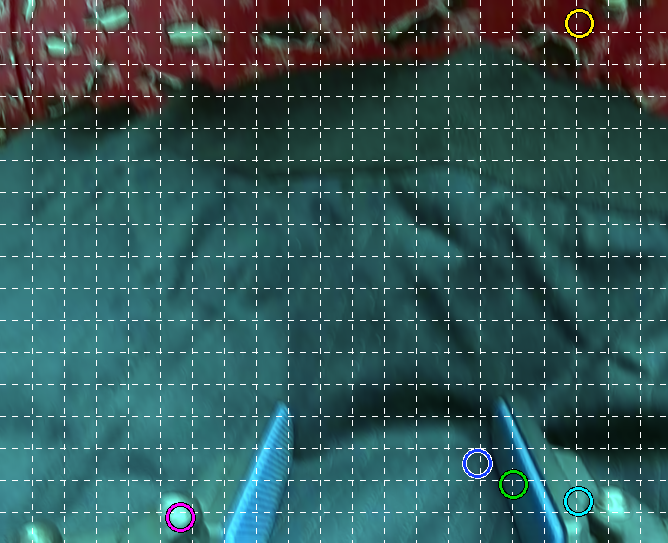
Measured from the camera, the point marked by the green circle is 9 cm away.
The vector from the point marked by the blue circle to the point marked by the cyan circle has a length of 4 cm.
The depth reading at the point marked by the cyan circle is 7 cm.
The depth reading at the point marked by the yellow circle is 23 cm.
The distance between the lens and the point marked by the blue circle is 10 cm.
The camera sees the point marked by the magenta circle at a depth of 7 cm.
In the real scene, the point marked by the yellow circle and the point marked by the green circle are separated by 26 cm, point to point.
